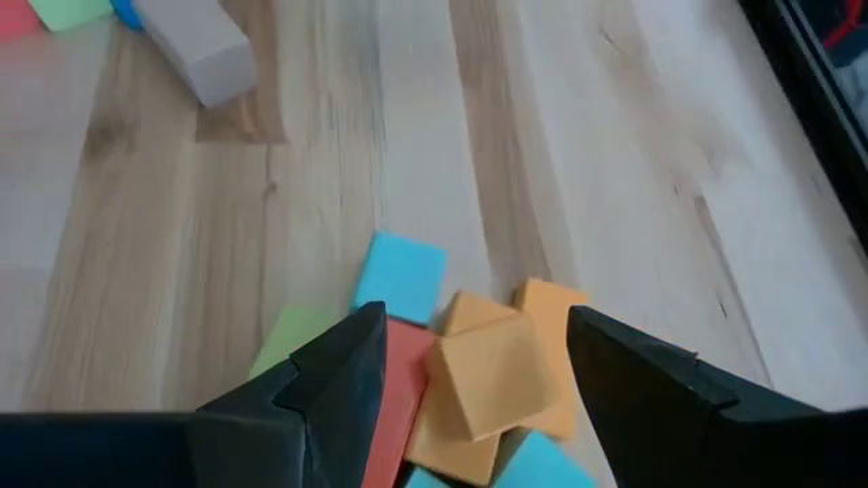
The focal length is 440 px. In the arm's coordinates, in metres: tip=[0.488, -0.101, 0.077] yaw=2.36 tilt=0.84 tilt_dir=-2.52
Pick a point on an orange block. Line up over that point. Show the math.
Orange block: at (491, 376)
Going straight down, the gripper lands at: (466, 341)
Offset right in the picture ≈ 0.006 m
Offset up in the picture ≈ -0.009 m
Picture right, in the arm's axes = (cos(yaw), sin(yaw)) = (cos(2.36), sin(2.36)) = (-0.710, 0.704)
Picture up, in the arm's axes = (-sin(yaw), cos(yaw)) = (-0.704, -0.710)
Move = offset right × picture right + offset up × picture up = 0.006 × (-0.710, 0.704) + (-0.009) × (-0.704, -0.710) = (0.002, 0.011) m
New position = tip + move = (0.488, -0.101) + (0.002, 0.011) = (0.490, -0.090) m
Distance to move = √(0.002² + 0.011²) = 0.011 m
Lined up already (within 0.02 m)? 0.011 < 0.02, so yes
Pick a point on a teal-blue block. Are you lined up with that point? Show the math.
Teal-blue block: at (402, 275)
Going straight down, the gripper lands at: (466, 341)
Offset right in the picture ≈ -0.018 m
Offset up in the picture ≈ 0.030 m
Picture right, in the arm's axes = (cos(yaw), sin(yaw)) = (cos(2.36), sin(2.36)) = (-0.710, 0.704)
Picture up, in the arm's axes = (-sin(yaw), cos(yaw)) = (-0.704, -0.710)
Move = offset right × picture right + offset up × picture up = -0.018 × (-0.710, 0.704) + 0.030 × (-0.704, -0.710) = (-0.008, -0.034) m
New position = tip + move = (0.488, -0.101) + (-0.008, -0.034) = (0.480, -0.135) m
Distance to move = √((-0.008)² + (-0.034)²) = 0.035 m
Lined up (within 0.02 m)? 0.035 ≥ 0.02, so no
